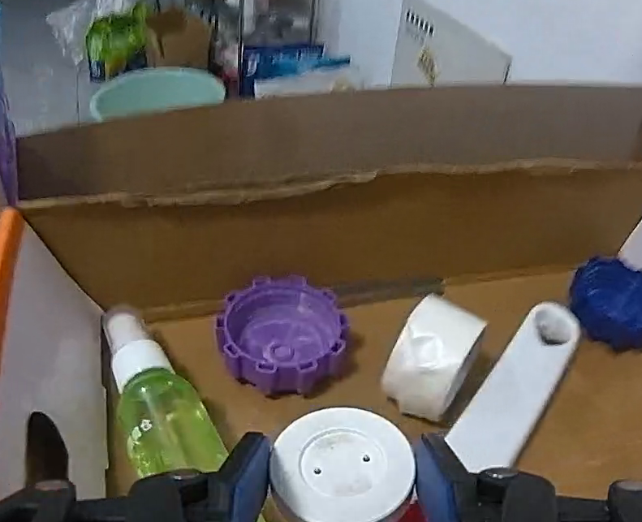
Q1. Could you check which is nearer to the camera, the spot at pixel (335, 79) or the spot at pixel (174, 278)? Answer in a sentence.
A1. The spot at pixel (174, 278) is closer to the camera.

Q2. Work out how far the spot at pixel (424, 186) is from the spot at pixel (531, 79). Tell me briefly.
A2. About 88.1 centimeters, straight-line.

Q3. Distance of the spot at pixel (611, 304) relative to the spot at pixel (580, 363)? Tell me briefly.
A3. Best guess: 3.4 centimeters.

Q4. How far away does the spot at pixel (327, 26) sit from the point where this was shot? Tell me briefly.
A4. Roughly 178.7 centimeters.

Q5. What's the camera depth reading for the spot at pixel (531, 79)? Answer in a sentence.
A5. That's 101.6 centimeters.

Q6. What's the depth to the spot at pixel (424, 186)? Tell me briefly.
A6. Estimated at 25.7 centimeters.

Q7. Is the spot at pixel (611, 304) nearer than 10 centimeters to the camera or not? Yes or no?
A7. No

Q8. How long would a straight line from the spot at pixel (174, 278) to the spot at pixel (335, 79) be? Answer in a sentence.
A8. It comes to 145.6 centimeters.

